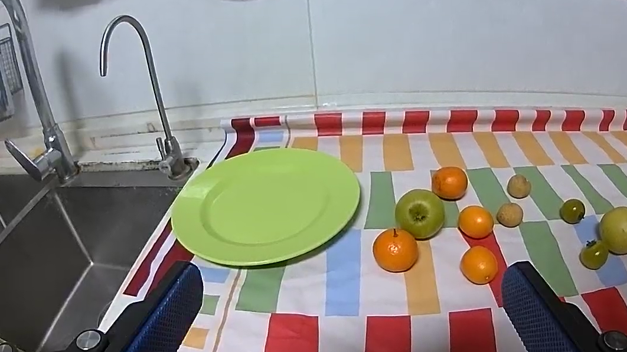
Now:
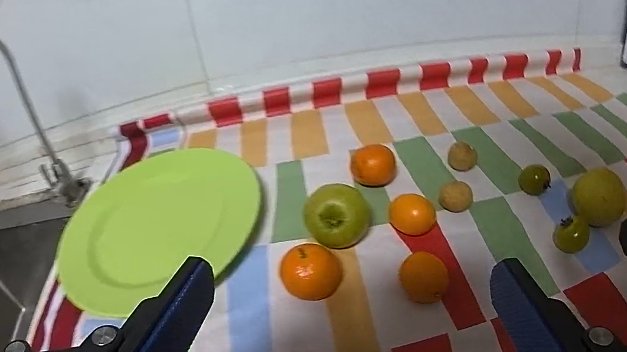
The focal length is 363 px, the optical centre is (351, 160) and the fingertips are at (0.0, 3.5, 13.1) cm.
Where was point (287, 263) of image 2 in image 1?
[380, 240]
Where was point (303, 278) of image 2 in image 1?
[393, 251]
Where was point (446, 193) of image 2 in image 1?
[503, 211]
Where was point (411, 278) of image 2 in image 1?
[469, 265]
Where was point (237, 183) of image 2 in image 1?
[339, 180]
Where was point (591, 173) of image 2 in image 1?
[617, 210]
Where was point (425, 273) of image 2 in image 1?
[481, 263]
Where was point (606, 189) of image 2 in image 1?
out of view
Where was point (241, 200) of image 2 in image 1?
[343, 194]
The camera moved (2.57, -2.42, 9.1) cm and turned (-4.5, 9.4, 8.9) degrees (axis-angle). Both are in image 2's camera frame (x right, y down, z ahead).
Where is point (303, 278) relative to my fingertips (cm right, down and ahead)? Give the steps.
Same point in image 1: (393, 251)
Lens distortion: small
With the camera's turn undone = (393, 251) rotated by (4.5, -9.4, -8.9) degrees = (344, 218)
Shift in y = 218 - 278 = -60 px
Pixels from centre = 218 - 160 = 58 px
Depth = (focal length × move down - pixels from centre × move ahead) / shift = (363 × (-2.42) - 58 × 9.1) / (-60) = (-878.46 - 527.8) / (-60) = -1406.26 / (-60) = 23.4 cm
Right of the camera ≈ -3.3 cm
Down from the camera ≈ 7.9 cm
From the fingertips = (right, down, depth) - fingertips = (-3.3, 7.9, 23.4) - (0.0, 3.5, 13.1) = (-3.3, 4.4, 10.3) cm
Between the fingers? no
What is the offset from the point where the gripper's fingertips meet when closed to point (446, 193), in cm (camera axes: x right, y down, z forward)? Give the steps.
Same point in image 1: (503, 211)
Lens distortion: small
With the camera's turn undone = (503, 211) rotated by (4.5, -9.4, -8.9) degrees = (440, 162)
Shift in y = 162 - 193 = -31 px
Pixels from centre = 162 - 160 = 2 px
Depth = (focal length × move down - pixels from centre × move ahead) / shift = (363 × (-2.42) - 2 × 9.1) / (-31) = (-878.46 - 18.2) / (-31) = -896.66 / (-31) = 28.9 cm
Right of the camera = (x - centre x) × depth / focal length = (446 - 351) × 28.9 / 363 = 7.6 cm
Down from the camera = (y - centre y) × depth / focal length = (193 - 160) × 28.9 / 363 = 2.6 cm
From the fingertips = (right, down, depth) - fingertips = (7.6, 2.6, 28.9) - (0.0, 3.5, 13.1) = (7.6, -0.9, 15.8) cm
Between the fingers? no
